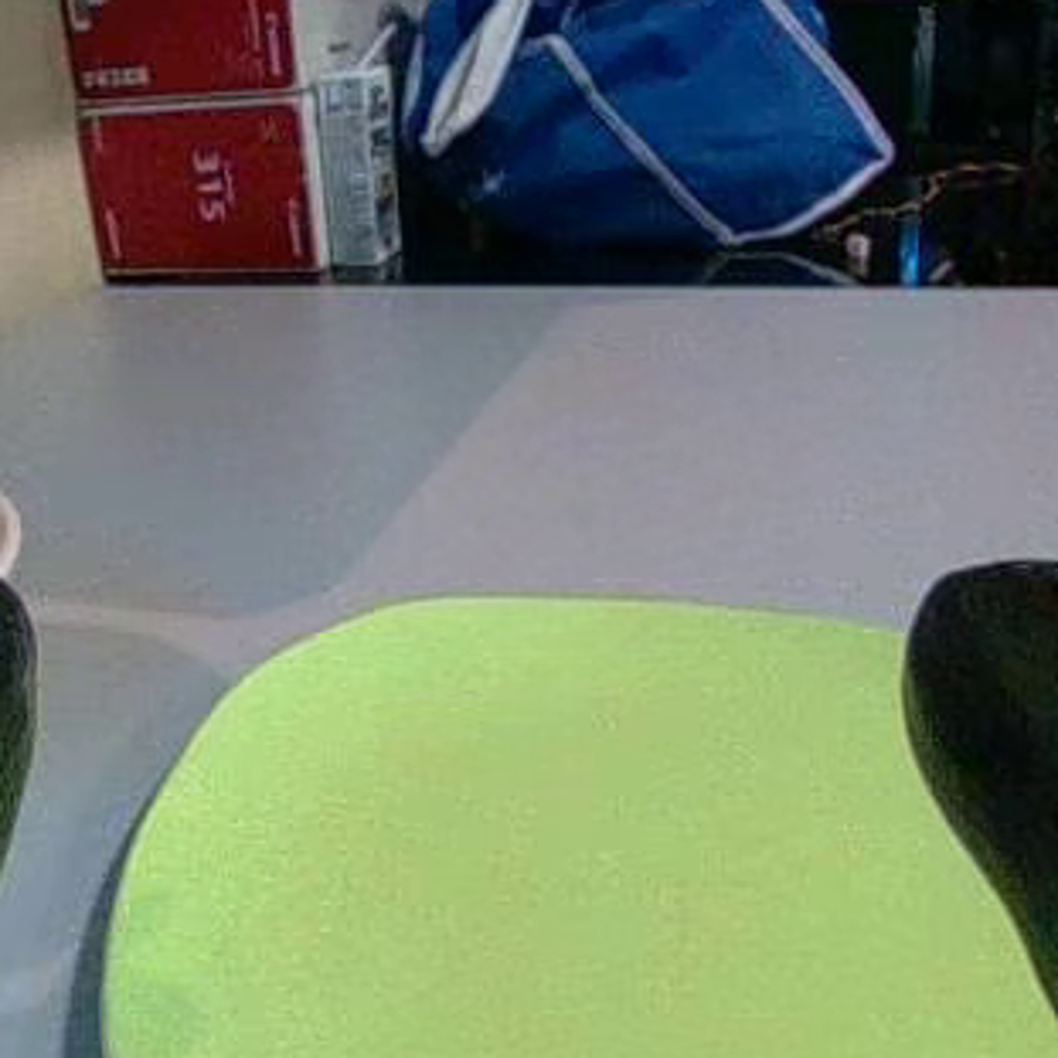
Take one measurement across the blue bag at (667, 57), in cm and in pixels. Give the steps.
Actual span ≈ 24.5 cm
Opposite edges: (430, 10), (863, 97)
Span in the image = sqrt((863 - 430)^2 + (97 - 10)^2) = 442 px
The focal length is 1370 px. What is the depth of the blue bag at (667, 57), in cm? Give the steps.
Depth = focal length * actual span / span in the image = 1370 * 24.5 / 442 = 75.9 cm
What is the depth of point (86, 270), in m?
0.84
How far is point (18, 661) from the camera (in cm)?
9.7
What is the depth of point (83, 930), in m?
0.27
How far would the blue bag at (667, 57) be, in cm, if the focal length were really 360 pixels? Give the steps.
Depth = focal length * actual span / span in the image = 360 * 24.5 / 442 = 20.0 cm
